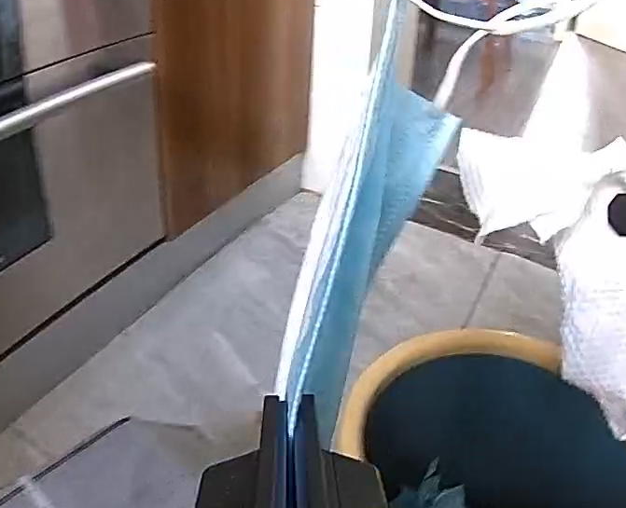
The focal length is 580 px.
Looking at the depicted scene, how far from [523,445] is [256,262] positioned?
0.609 m

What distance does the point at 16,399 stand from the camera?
0.656 meters

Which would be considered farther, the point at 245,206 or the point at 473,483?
the point at 245,206

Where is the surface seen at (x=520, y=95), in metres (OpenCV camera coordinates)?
(0.780, -0.598, 2.010)

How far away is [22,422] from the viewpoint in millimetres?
666

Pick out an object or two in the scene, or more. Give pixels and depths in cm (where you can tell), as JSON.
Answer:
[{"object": "towel", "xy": [608, 281], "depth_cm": 23.2}, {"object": "blue face mask", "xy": [356, 216]}, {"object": "grey mat", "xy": [67, 487], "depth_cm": 35.9}]

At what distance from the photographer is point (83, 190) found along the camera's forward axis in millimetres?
658

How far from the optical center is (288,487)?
3.61 inches

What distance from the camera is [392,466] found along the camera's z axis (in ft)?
1.665

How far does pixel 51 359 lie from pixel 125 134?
1.023 ft

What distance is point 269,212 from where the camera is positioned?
112.7cm

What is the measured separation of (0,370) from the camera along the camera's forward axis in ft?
2.033

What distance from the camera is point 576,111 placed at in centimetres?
194.4

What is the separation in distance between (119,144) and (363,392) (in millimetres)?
461

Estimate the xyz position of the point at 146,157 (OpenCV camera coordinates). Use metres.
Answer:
(-0.223, -0.133, 0.748)

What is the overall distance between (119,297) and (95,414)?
0.180m

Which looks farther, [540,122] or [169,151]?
[540,122]

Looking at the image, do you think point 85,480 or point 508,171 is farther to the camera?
point 85,480
